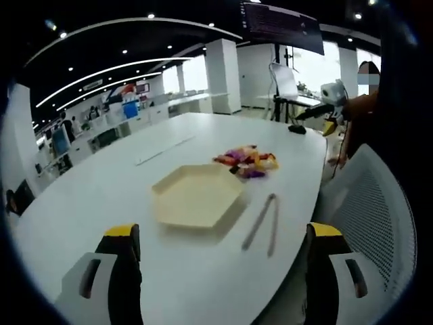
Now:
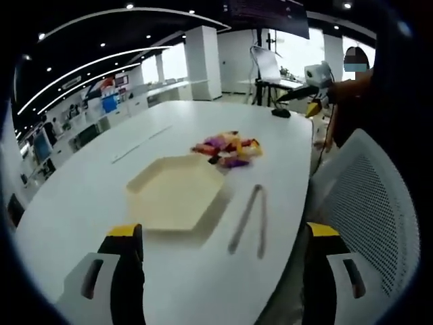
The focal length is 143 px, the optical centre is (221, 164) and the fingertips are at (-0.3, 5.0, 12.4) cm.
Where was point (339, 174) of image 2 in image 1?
[346, 187]
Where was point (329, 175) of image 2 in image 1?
[337, 188]
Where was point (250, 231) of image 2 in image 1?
[263, 233]
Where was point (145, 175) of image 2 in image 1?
[169, 180]
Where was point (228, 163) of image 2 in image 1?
[247, 173]
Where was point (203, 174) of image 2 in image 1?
[224, 182]
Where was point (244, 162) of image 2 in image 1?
[261, 173]
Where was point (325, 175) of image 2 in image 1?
[334, 187]
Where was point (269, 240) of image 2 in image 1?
[279, 241]
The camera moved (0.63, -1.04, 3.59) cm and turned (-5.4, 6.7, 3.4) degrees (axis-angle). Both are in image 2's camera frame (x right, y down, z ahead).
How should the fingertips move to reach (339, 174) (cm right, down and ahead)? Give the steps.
Match in image 1: (346, 187)
Lens distortion: too large to triangulate
Estimated depth ≈ 20.8 cm
Right of the camera ≈ 23.0 cm
Down from the camera ≈ 2.0 cm
From the fingertips = (right, down, depth) - fingertips = (23.0, 2.0, 20.8) - (-0.3, 5.0, 12.4) = (23.3, -3.0, 8.4) cm
Would the fingertips close on that exact spot? no
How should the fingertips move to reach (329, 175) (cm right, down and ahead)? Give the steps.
Match in image 1: (337, 188)
Lens distortion: too large to triangulate
Estimated depth ≈ 24.0 cm
Right of the camera ≈ 22.9 cm
Down from the camera ≈ 2.5 cm
From the fingertips = (right, down, depth) - fingertips = (22.9, 2.5, 24.0) - (-0.3, 5.0, 12.4) = (23.2, -2.5, 11.6) cm
Would the fingertips close on that exact spot? no
